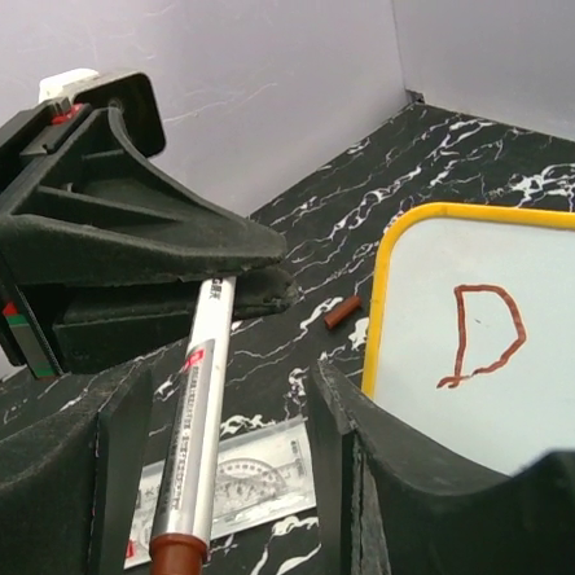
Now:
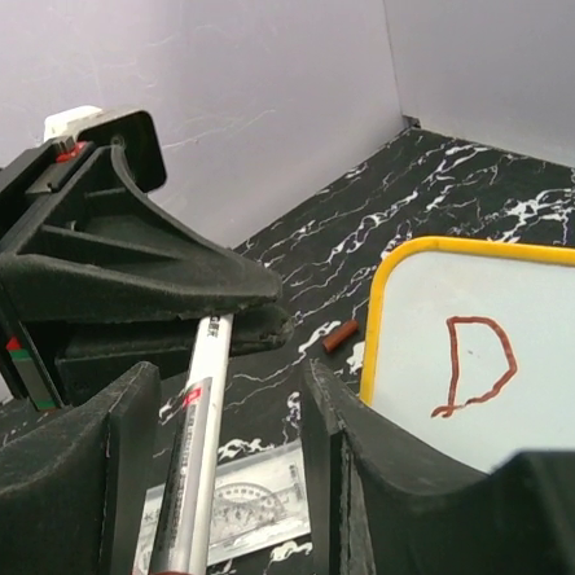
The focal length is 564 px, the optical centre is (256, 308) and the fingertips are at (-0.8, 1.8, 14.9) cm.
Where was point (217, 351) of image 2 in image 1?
[219, 313]
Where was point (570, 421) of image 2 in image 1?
out of view
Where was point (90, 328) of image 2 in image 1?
[89, 292]
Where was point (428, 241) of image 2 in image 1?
[435, 207]
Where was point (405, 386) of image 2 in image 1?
[411, 357]
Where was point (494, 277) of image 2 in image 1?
[503, 244]
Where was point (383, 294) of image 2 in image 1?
[389, 262]
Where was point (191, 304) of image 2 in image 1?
[192, 266]
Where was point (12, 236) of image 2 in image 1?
[6, 197]
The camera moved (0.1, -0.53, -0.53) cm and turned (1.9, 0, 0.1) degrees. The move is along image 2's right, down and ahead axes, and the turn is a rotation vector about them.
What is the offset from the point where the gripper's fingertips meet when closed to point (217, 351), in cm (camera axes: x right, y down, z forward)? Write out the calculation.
Match in image 1: (219, 313)
Lens distortion: small
Without the rotation = (219, 313) rotated by (-1.9, 0, -0.1) degrees = (219, 332)
Disparity in y = 332 - 351 = -19 px
Pixels from centre = 332 - 308 = 24 px
Depth = (focal length * move down - pixels from centre * move ahead) / disparity = (564 * (-0.53) - 24 * (-0.53)) / (-19) = (-298.92 - (-12.72)) / (-19) = -286.2 / (-19) = 15.1 cm
Right of the camera = (x - centre x) * depth / focal length = (217 - 256) * 15.1 / 564 = -1.0 cm
Down from the camera = (y - centre y) * depth / focal length = (351 - 308) * 15.1 / 564 = 1.2 cm
Offset = (right, down, depth) - fingertips = (-1.0, 1.2, 15.1) - (-0.8, 1.8, 14.9) = (-0.2, -0.6, 0.2) cm
Between the fingers? maybe
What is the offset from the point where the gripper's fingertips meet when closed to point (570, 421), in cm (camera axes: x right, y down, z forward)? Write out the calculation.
Match in image 1: out of view, so can't triangulate
Depth ~ 20.4 cm
Right of the camera = (x - centre x) * depth / focal length = (570 - 256) * 20.4 / 564 = 11.4 cm
Down from the camera = (y - centre y) * depth / focal length = (421 - 308) * 20.4 / 564 = 4.1 cm
Offset = (right, down, depth) - fingertips = (11.4, 4.1, 20.4) - (-0.8, 1.8, 14.9) = (12.2, 2.3, 5.5) cm
Between the fingers? no
